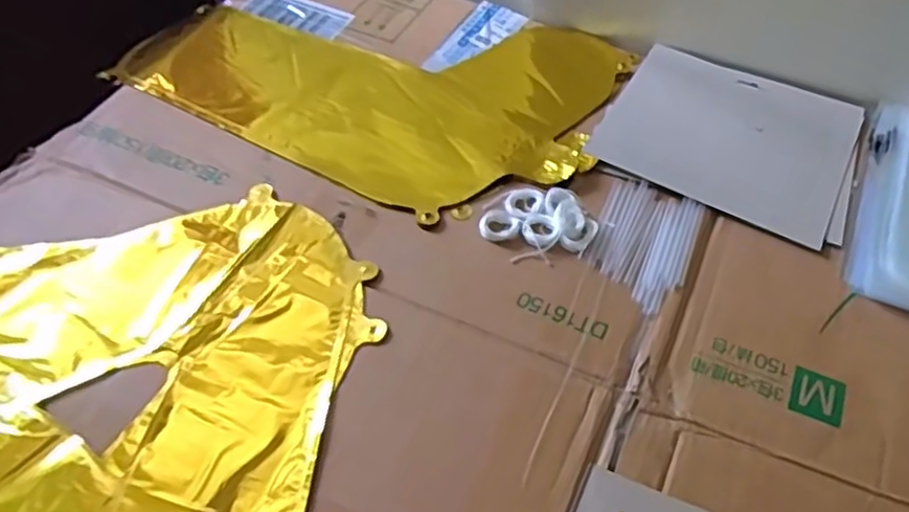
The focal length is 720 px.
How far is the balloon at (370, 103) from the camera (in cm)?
61.3
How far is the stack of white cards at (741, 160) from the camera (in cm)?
58.6
